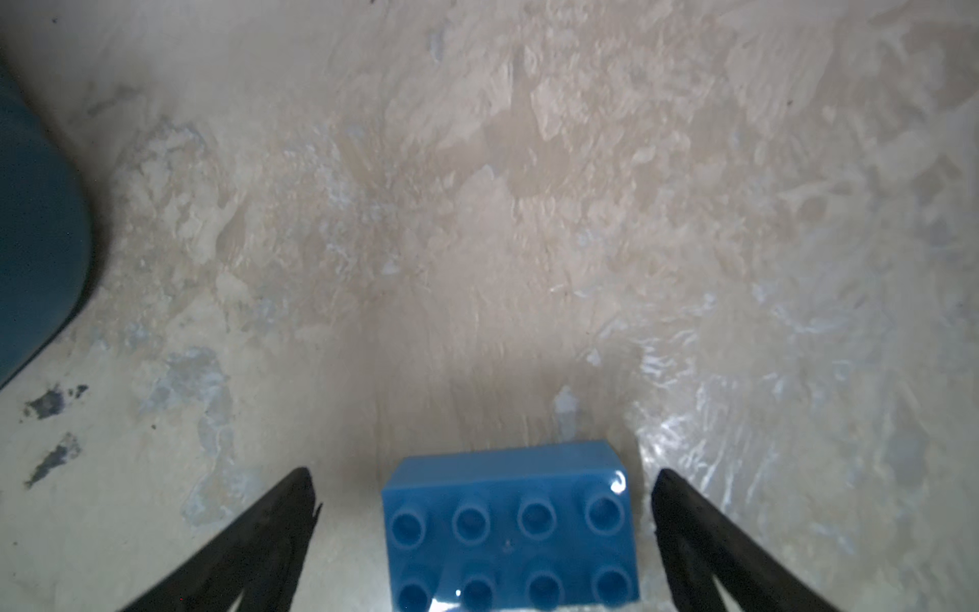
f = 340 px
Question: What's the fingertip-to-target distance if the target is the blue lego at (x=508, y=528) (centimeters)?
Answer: 0.9 centimeters

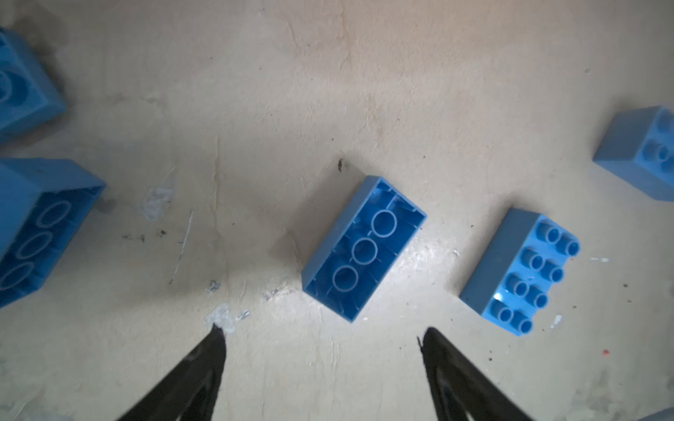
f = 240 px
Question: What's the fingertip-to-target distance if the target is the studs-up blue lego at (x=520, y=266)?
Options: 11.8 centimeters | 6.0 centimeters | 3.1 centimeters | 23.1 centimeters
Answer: 11.8 centimeters

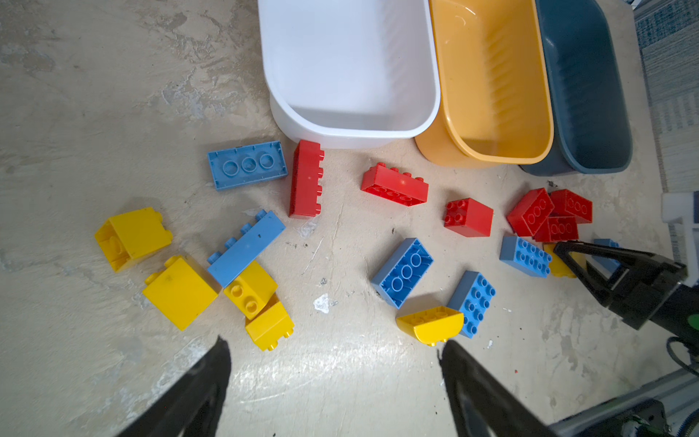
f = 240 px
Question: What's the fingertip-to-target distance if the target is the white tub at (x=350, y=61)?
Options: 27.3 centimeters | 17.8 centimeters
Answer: 27.3 centimeters

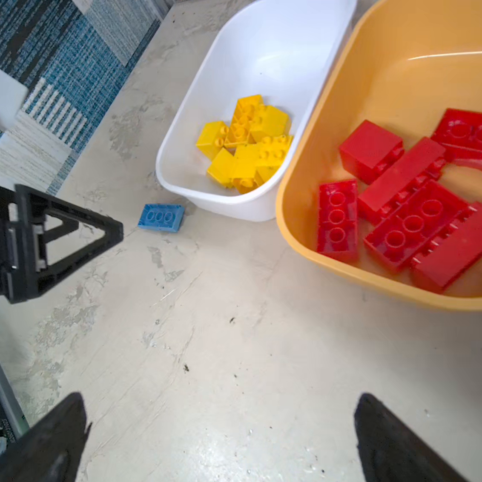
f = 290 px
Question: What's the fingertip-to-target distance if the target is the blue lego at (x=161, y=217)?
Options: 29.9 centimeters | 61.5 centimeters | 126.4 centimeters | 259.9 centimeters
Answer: 29.9 centimeters

